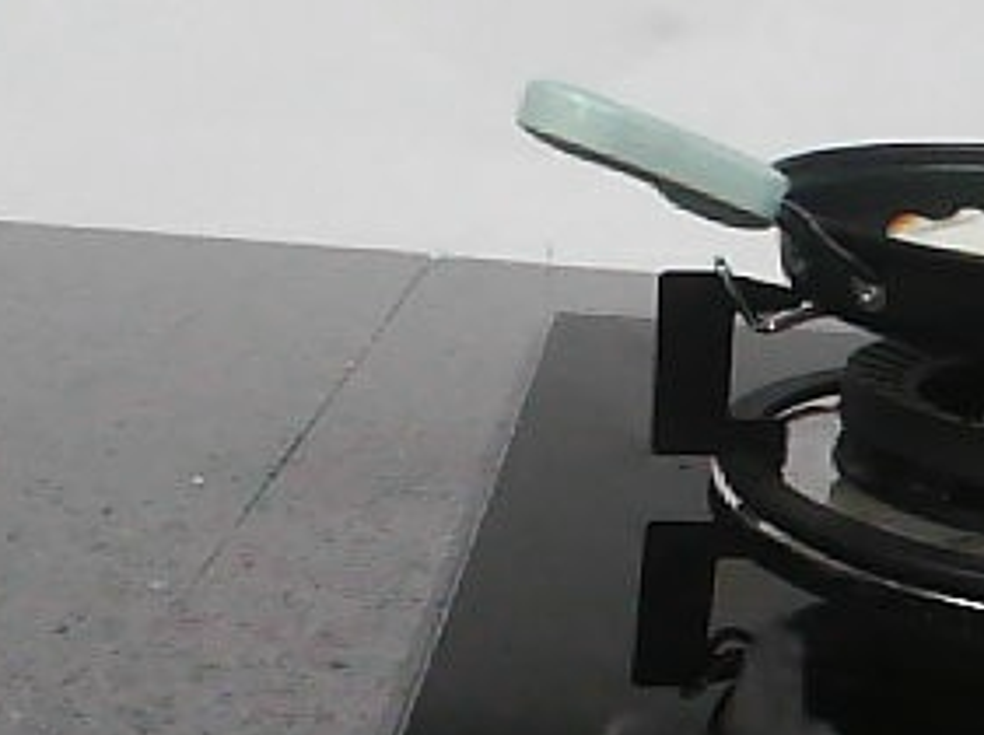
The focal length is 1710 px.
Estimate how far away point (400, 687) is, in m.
0.35
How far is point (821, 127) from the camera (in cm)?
70.6
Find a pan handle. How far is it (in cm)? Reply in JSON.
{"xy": [635, 134], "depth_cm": 35.1}
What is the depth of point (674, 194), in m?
0.37
